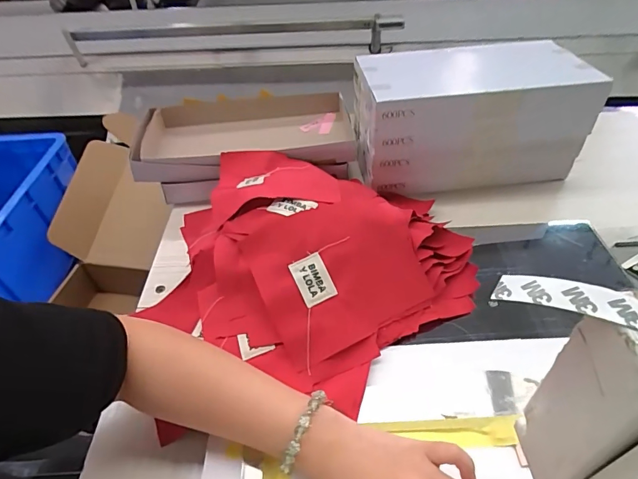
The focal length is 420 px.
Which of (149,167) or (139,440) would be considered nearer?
(139,440)

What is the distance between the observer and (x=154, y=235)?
31.15 inches

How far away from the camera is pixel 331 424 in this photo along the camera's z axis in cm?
33.7

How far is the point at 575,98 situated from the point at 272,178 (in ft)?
1.34

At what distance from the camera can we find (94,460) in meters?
0.38

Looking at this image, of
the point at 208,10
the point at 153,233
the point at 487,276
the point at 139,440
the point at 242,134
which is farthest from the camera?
the point at 208,10

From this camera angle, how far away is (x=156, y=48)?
107.3cm

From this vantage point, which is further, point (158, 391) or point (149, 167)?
point (149, 167)

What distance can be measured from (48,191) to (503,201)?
2.706ft

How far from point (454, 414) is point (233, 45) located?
1.05 meters

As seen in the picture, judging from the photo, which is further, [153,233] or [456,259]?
[153,233]

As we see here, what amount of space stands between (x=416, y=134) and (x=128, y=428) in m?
0.47

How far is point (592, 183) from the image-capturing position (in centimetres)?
64.4

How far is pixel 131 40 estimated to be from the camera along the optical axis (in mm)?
1024

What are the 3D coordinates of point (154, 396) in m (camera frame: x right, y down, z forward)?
(-0.136, 0.129, 0.347)

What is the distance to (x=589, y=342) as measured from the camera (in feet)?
0.57

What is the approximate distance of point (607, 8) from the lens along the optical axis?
1.42m

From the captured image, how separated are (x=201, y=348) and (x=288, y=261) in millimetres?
122

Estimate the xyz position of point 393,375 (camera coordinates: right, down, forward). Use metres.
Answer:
(0.073, 0.133, 0.409)

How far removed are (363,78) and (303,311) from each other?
14.69 inches

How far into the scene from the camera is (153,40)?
3.443 ft

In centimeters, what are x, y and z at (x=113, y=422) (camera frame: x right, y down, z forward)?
(-19.8, 17.6, 40.5)

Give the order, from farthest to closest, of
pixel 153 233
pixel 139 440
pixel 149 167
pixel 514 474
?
1. pixel 153 233
2. pixel 149 167
3. pixel 139 440
4. pixel 514 474
